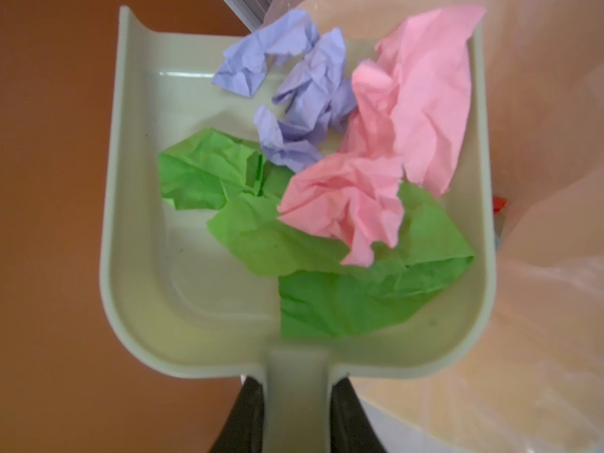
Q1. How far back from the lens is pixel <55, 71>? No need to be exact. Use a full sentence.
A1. Pixel <55, 71> has a depth from the camera of 0.23 meters.

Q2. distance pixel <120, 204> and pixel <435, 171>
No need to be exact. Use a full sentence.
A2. From pixel <120, 204> to pixel <435, 171> it is 0.11 meters.

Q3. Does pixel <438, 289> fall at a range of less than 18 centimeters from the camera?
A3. Yes.

